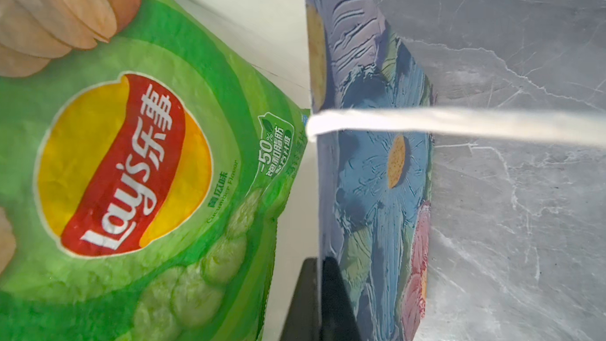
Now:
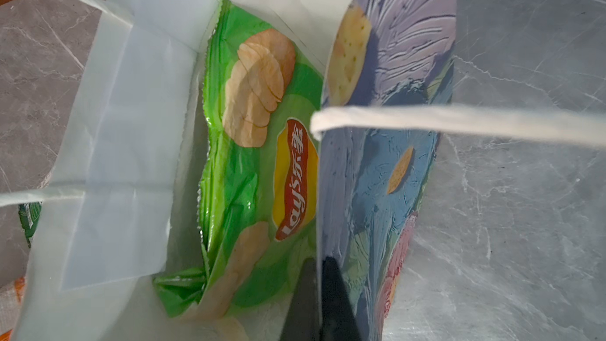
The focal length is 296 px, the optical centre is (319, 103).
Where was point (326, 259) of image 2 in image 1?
on the gripper
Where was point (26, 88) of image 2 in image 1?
hidden
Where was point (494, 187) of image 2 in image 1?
[545, 207]
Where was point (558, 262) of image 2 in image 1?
out of view
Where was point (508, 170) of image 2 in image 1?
[562, 191]
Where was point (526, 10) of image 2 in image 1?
[588, 26]
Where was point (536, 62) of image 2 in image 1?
[598, 80]
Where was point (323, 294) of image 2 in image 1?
on the gripper
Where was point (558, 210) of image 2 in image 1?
out of view
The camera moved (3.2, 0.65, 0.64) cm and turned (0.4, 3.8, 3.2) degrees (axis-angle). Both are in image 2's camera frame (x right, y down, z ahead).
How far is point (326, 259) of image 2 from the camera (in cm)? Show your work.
In image 1: it moves with the camera, so can't triangulate
Depth: about 8.8 cm
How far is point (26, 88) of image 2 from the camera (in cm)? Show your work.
In image 1: hidden, so can't triangulate
Depth: about 52.6 cm
